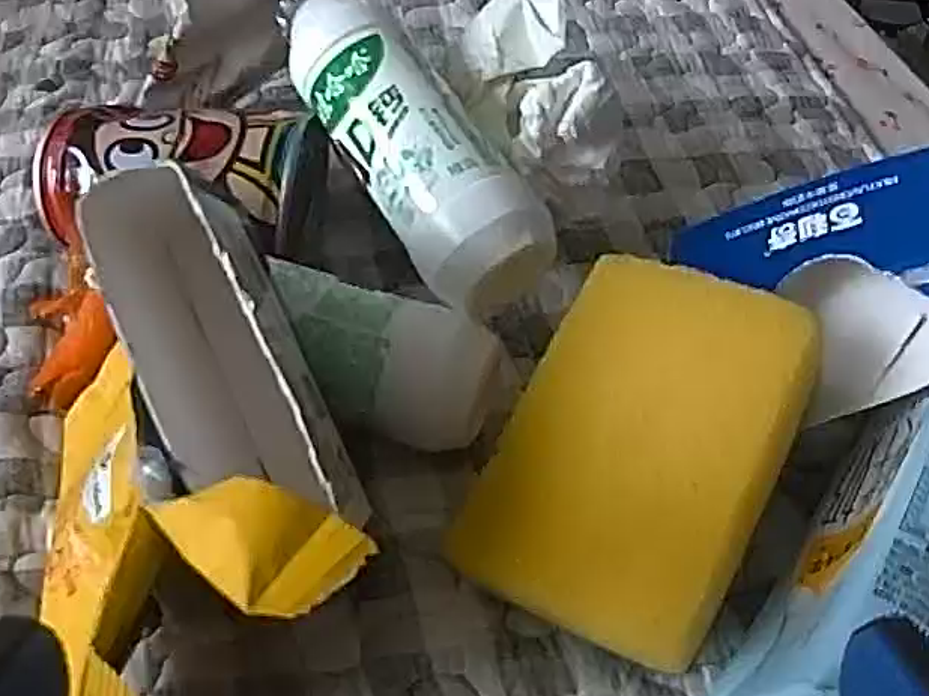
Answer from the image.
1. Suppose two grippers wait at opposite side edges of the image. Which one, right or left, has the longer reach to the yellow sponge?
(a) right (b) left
(b) left
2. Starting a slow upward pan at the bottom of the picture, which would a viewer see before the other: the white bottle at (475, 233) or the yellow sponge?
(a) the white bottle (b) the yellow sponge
(b) the yellow sponge
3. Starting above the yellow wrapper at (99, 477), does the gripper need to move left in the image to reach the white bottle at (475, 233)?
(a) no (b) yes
(a) no
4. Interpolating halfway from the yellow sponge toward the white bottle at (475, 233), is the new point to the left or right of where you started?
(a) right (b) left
(b) left
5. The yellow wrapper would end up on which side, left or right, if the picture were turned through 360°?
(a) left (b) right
(a) left
